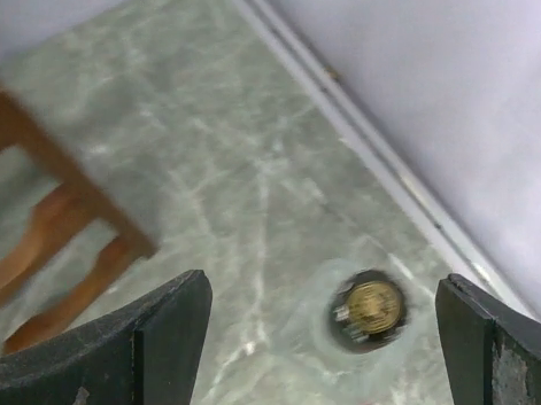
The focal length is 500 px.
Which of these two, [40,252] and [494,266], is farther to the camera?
[494,266]

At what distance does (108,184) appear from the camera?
503 mm

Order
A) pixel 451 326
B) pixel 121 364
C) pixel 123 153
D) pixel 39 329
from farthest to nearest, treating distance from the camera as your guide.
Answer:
pixel 123 153, pixel 39 329, pixel 451 326, pixel 121 364

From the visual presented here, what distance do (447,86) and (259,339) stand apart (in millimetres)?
273

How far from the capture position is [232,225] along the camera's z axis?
1.586 ft

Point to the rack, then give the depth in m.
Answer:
(51, 235), 0.342 m

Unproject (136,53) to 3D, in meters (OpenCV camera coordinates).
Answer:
(-0.139, -0.156, 0.555)

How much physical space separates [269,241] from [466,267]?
0.194m

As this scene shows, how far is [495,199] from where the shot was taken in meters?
0.437

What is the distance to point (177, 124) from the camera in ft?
1.717

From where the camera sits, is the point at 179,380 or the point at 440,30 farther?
the point at 440,30

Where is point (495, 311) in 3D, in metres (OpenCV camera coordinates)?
(0.048, 0.023, 0.100)

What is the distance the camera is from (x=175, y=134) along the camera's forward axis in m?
0.519

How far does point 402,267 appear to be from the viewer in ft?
1.514

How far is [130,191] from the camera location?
1.641 feet

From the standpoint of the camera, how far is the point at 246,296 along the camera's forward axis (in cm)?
45.9

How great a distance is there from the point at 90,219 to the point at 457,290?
29.3 centimetres

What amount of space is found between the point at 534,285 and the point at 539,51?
0.249 metres
